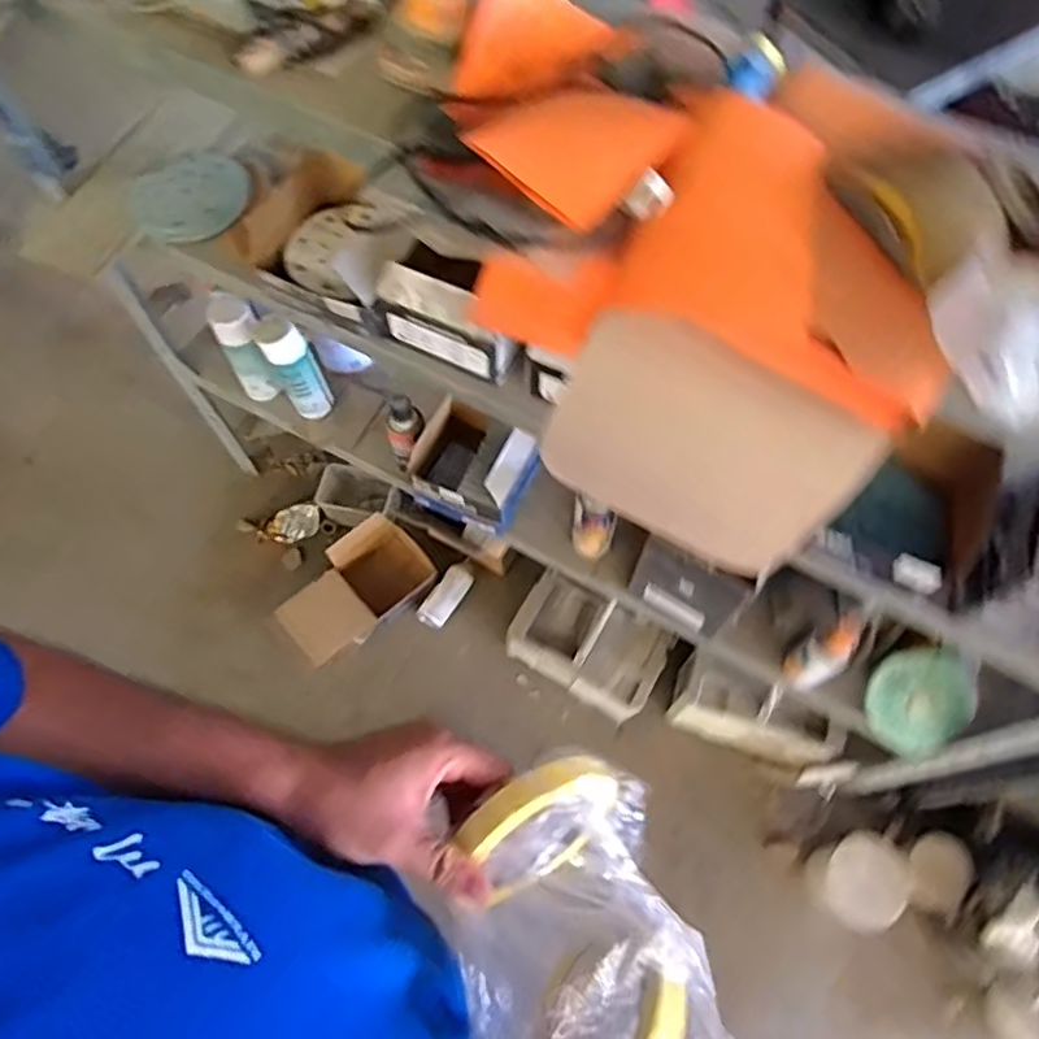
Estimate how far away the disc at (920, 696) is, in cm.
103.7
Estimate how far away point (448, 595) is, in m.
1.500
